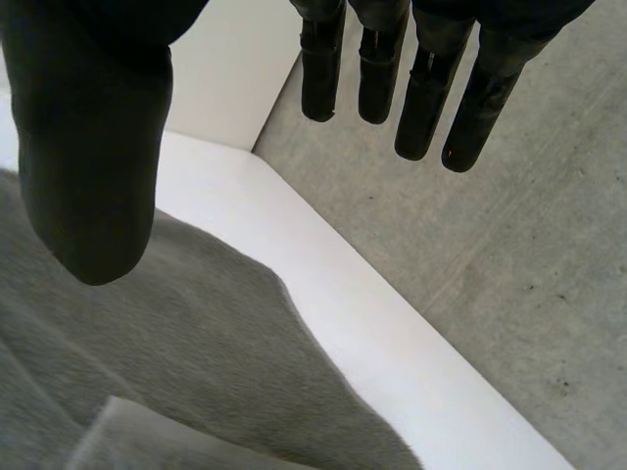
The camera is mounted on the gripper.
(1) What depth would a depth sensor at the camera report for the towel at pixel x=197, y=333 in centimetres? Just the number.
Solution: 37.2
(2) What depth would a depth sensor at the camera report for the spot at pixel x=296, y=131 in centimetres? Just the number.
Solution: 88.0
(3) What depth would a depth sensor at the camera report for the spot at pixel x=198, y=320 in centimetres? Just the number.
Solution: 38.5
